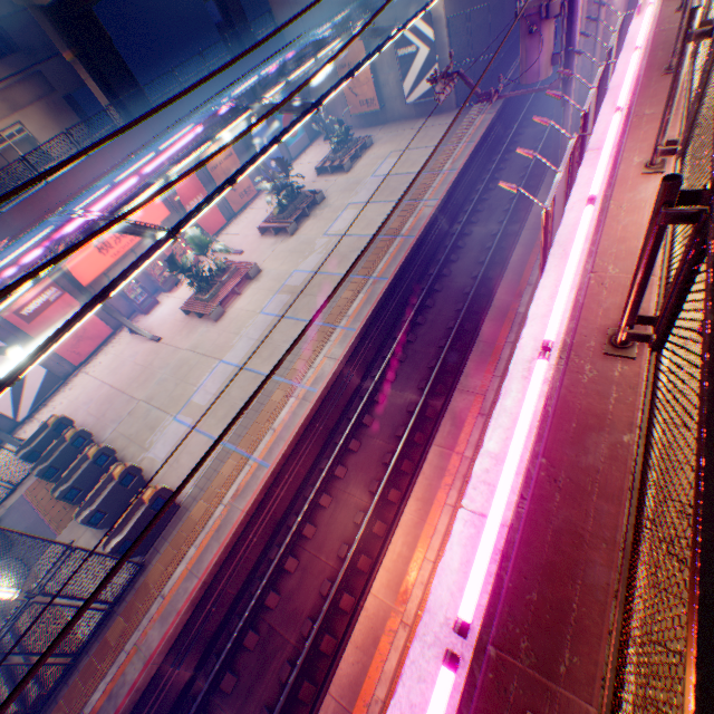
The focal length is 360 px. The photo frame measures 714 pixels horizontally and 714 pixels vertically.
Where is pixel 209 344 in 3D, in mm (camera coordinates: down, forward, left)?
(-613, 17047, 7058)

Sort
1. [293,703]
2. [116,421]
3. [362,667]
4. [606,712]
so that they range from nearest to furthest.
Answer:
[606,712], [362,667], [293,703], [116,421]

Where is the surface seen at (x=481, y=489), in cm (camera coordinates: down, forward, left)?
(116, 314, -110)

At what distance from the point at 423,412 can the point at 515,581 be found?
1030 cm

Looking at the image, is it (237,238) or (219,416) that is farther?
(237,238)

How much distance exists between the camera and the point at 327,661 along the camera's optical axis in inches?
352

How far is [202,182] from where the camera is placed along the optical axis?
2317cm

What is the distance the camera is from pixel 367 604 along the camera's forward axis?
8.36 m

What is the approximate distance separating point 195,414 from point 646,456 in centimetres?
1477

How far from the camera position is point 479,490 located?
3.14 meters

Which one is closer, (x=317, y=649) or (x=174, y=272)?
(x=317, y=649)

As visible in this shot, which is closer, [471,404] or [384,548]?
[384,548]

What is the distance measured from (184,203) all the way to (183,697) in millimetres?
23501

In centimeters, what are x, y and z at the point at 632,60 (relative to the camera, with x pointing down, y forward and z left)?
(-495, 597, -460)

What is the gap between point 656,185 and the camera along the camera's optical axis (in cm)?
365

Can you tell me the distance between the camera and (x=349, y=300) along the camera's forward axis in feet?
51.1

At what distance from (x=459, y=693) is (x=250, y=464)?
10518 millimetres

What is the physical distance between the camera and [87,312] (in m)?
7.65

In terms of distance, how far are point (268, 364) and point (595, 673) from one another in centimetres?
1391

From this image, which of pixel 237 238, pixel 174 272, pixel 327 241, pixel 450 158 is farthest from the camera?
pixel 237 238

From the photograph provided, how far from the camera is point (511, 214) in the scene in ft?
56.7

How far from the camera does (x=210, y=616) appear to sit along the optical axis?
10.2 meters

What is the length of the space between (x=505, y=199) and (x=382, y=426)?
13956mm
